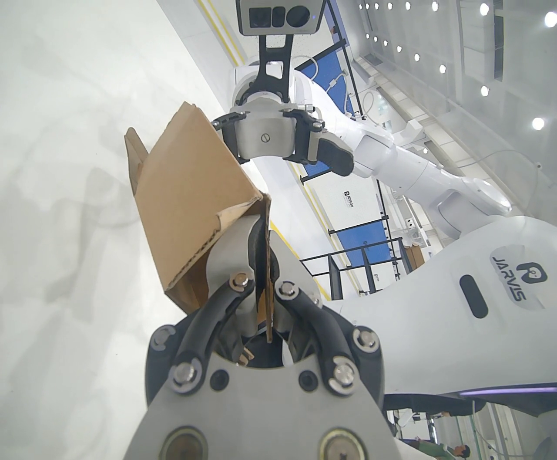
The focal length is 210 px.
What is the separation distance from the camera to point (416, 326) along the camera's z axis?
354mm

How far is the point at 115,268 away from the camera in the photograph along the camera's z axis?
244 mm

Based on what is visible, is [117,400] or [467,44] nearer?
[117,400]

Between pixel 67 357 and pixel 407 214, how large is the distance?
5.133 meters

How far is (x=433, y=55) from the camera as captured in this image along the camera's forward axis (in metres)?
3.889

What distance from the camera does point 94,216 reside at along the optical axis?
0.236m

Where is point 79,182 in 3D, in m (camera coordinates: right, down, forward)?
(-0.215, -0.059, 0.230)

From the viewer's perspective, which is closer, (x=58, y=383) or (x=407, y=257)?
(x=58, y=383)

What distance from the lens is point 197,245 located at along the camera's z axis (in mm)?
113

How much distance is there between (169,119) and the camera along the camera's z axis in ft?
1.268

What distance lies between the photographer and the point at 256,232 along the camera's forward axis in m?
0.113

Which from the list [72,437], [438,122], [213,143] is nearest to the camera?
[213,143]

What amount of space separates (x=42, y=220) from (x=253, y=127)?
0.739 ft

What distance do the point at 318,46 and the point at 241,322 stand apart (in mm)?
3061

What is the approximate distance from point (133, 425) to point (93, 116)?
1.233 ft

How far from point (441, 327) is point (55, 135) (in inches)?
23.29

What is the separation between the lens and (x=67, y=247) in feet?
0.675

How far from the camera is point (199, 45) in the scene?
1.785 metres

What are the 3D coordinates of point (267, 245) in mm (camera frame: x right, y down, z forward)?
(1, 7, 114)

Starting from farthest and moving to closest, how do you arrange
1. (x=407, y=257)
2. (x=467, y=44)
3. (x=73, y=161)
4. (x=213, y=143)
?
(x=467, y=44)
(x=407, y=257)
(x=73, y=161)
(x=213, y=143)

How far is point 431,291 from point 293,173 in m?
3.126

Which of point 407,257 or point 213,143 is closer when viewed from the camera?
point 213,143

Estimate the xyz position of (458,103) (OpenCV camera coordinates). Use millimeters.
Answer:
(3906, -2634, 3881)
